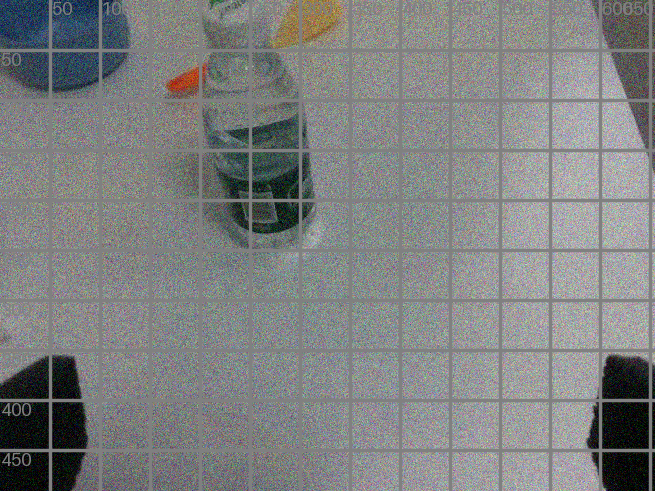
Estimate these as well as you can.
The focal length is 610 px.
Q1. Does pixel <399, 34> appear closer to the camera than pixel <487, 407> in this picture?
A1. no

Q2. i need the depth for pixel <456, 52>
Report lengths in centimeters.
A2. 54.7 cm

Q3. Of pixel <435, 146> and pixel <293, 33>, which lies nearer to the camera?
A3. pixel <435, 146>

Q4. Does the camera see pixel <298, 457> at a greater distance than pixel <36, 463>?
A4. yes

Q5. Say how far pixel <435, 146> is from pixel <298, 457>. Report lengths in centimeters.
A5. 26.0 cm

